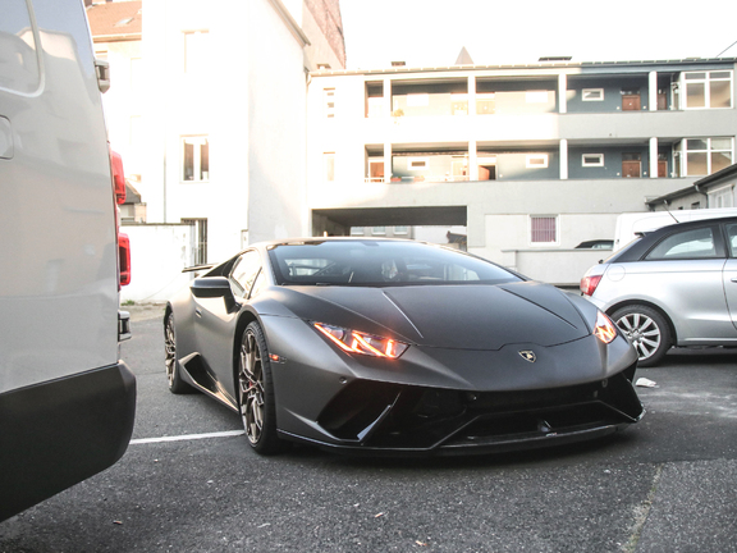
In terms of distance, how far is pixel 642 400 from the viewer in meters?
4.68

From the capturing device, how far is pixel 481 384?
9.53ft

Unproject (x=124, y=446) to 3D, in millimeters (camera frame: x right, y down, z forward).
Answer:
(-800, 557, 2174)

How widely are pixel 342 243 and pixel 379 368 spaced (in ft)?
5.80

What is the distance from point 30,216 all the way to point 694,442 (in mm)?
3253

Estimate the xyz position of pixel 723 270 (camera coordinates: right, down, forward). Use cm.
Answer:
(326, -5, 617)

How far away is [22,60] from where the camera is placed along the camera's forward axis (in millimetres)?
1858

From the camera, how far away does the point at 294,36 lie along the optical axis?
27.9m

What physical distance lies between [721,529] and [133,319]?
40.1 ft

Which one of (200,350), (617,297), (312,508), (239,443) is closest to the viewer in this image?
(312,508)

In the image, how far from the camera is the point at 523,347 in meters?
3.14

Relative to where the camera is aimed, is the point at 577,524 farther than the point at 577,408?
No

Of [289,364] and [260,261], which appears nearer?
[289,364]

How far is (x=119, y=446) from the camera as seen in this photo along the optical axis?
2137 millimetres

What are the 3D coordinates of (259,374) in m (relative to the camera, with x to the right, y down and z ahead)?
(-0.58, 0.52, 3.52)

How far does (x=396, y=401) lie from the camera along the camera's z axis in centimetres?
291

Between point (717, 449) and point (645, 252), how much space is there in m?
3.58

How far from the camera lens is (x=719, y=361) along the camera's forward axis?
22.0ft

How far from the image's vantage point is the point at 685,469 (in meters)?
3.02

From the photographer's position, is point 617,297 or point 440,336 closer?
point 440,336

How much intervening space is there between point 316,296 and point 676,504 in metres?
1.88

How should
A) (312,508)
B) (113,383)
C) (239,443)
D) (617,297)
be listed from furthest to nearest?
(617,297)
(239,443)
(312,508)
(113,383)

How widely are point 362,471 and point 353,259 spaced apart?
1.52 metres
